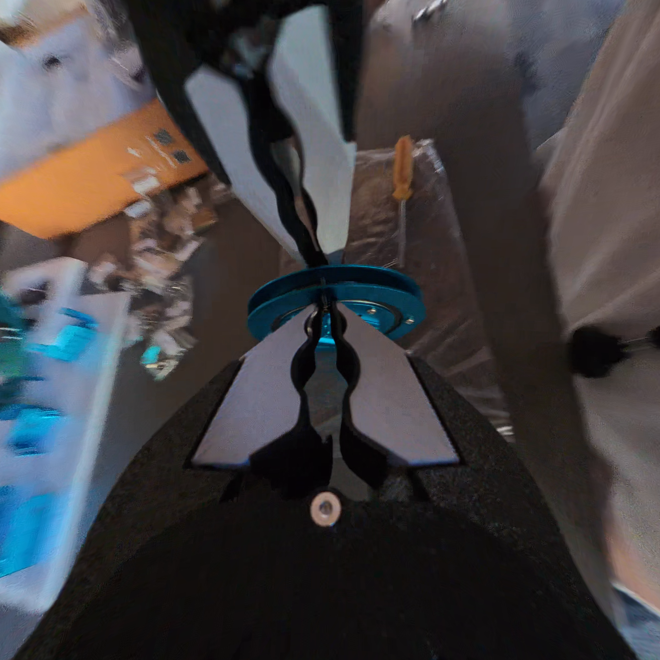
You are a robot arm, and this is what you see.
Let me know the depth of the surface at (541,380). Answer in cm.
20.5 cm.
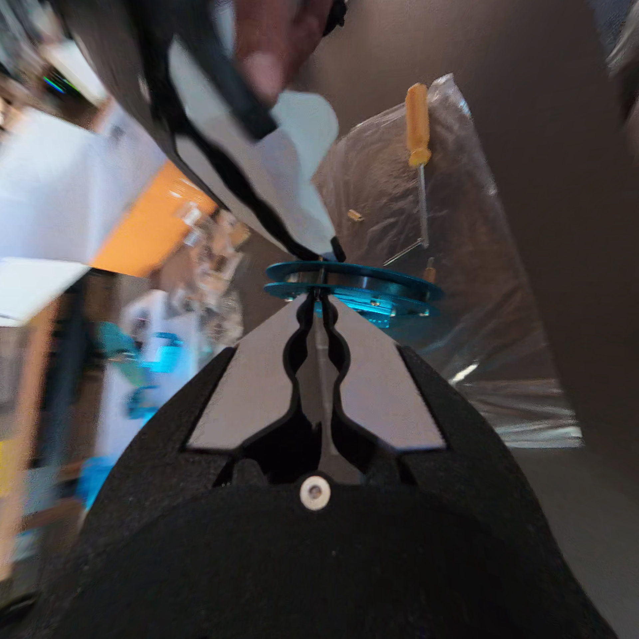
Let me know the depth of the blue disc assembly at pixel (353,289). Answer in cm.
13.4 cm.
